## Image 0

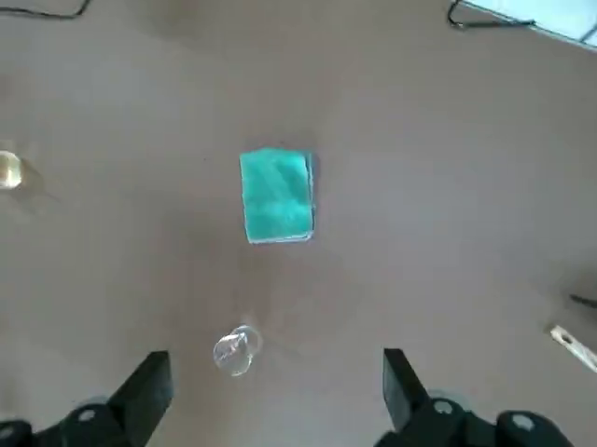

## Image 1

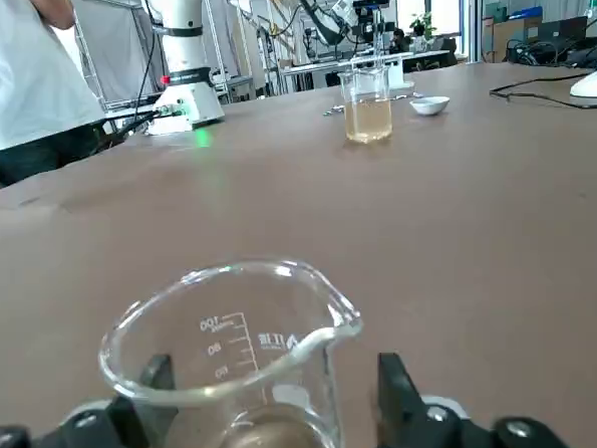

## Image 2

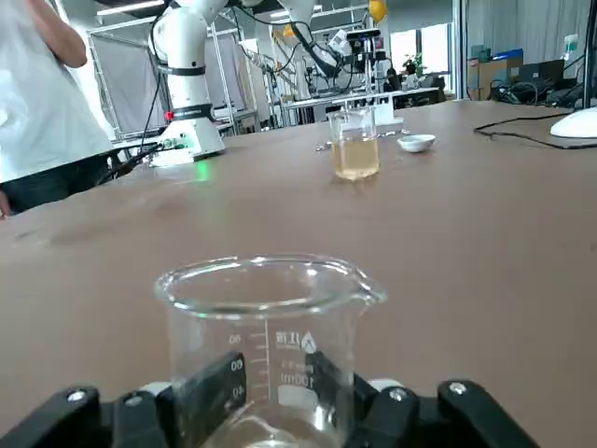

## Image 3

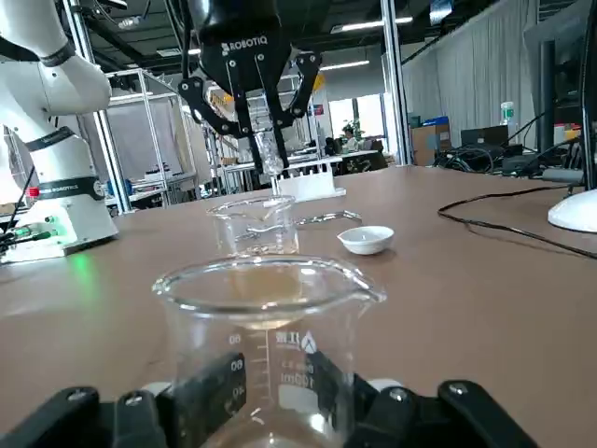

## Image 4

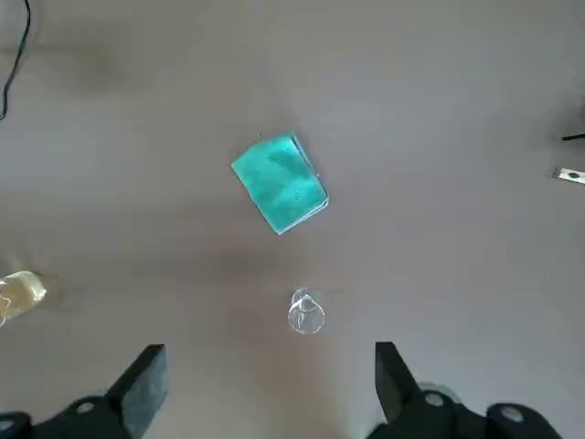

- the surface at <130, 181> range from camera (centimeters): 61.6
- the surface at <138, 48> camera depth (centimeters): 57.7
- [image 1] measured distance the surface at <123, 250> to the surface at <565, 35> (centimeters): 156.4
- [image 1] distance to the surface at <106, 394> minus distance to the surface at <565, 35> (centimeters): -111.1
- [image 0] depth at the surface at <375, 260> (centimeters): 57.5
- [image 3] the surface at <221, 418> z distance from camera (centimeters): 10.7
